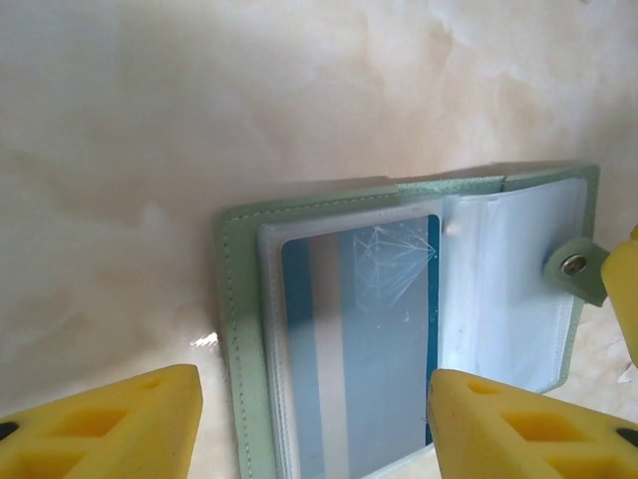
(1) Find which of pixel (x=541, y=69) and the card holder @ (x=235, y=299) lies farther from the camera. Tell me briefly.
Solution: Farther: pixel (x=541, y=69)
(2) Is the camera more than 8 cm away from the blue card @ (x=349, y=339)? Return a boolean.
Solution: True
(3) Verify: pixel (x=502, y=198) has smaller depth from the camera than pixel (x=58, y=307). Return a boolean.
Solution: False
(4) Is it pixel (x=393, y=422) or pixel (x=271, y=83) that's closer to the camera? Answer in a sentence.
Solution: Pixel (x=271, y=83) is nearer.
